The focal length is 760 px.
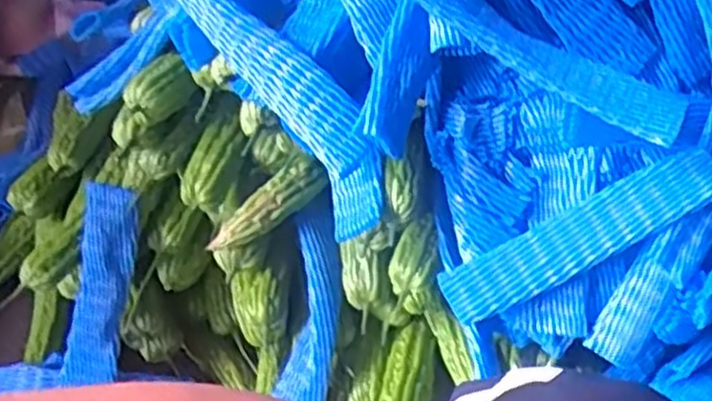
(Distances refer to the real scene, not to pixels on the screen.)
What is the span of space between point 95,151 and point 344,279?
0.309 metres

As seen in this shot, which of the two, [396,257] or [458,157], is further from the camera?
[396,257]

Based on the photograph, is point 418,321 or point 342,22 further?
point 418,321

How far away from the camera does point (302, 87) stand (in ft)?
1.900

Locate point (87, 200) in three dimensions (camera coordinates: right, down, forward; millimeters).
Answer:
(-267, 1, 791)

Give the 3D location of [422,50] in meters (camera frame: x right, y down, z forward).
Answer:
(0.054, -0.119, 0.610)

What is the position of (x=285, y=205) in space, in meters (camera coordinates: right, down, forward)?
(-0.067, 0.005, 0.745)

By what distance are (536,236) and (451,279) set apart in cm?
7.9

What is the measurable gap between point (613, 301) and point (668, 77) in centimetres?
20.4

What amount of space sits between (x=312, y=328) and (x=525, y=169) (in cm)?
27.3

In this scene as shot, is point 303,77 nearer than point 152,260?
Yes

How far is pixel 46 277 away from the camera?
0.766m

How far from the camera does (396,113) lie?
581 mm

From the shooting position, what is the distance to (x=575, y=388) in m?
0.394

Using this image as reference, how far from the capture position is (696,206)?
0.598 m

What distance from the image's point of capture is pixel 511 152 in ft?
2.106

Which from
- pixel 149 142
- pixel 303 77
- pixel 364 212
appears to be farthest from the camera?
pixel 149 142

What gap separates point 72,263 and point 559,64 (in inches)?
20.05

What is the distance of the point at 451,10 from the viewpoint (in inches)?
22.35

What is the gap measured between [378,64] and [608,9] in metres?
0.201

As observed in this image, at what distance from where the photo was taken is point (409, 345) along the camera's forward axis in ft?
2.562

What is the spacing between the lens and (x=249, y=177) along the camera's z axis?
0.772 m

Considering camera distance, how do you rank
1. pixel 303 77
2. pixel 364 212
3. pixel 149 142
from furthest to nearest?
1. pixel 149 142
2. pixel 364 212
3. pixel 303 77
